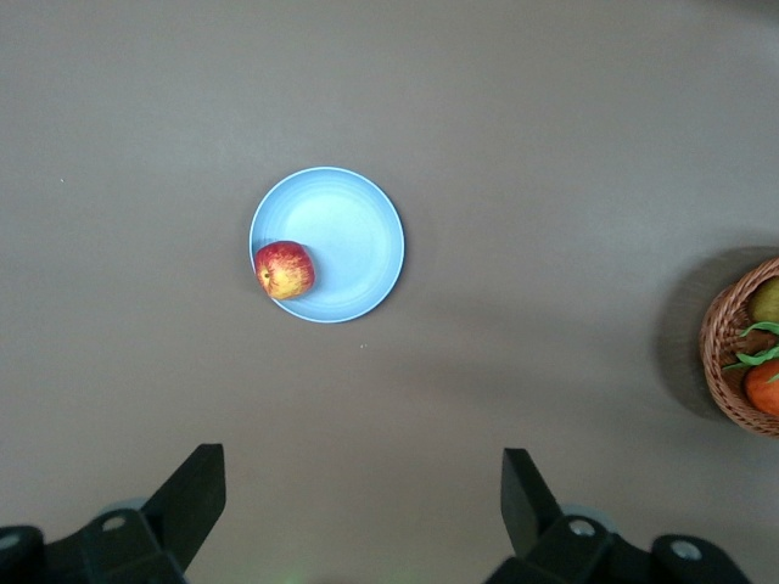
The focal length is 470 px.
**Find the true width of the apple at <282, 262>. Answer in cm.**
Something like 6.9 cm.

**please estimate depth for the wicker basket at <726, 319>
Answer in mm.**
Maybe 572 mm.

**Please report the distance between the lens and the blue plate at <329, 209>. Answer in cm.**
About 61.1 cm.

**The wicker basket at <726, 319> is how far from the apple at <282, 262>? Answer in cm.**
Looks like 54.4 cm.

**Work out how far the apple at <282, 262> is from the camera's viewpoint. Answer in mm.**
The camera is 567 mm from the apple at <282, 262>.

